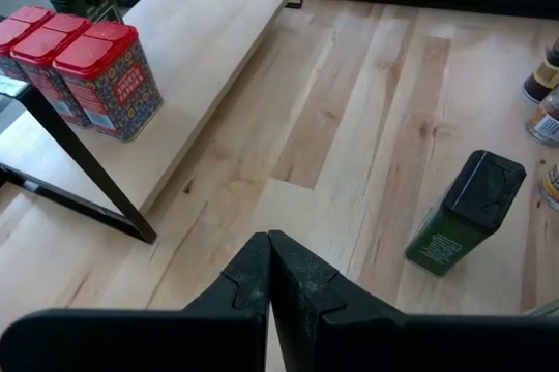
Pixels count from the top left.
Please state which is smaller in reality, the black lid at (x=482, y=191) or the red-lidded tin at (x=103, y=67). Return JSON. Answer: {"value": "black lid"}
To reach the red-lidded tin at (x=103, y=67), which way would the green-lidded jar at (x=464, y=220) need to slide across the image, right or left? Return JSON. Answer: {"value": "left"}
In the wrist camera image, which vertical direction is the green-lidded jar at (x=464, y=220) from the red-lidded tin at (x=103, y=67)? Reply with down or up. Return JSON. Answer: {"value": "down"}
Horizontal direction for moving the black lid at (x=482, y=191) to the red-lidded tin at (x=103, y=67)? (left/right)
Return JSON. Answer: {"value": "left"}
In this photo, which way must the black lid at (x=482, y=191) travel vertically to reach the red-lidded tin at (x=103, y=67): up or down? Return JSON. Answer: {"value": "up"}
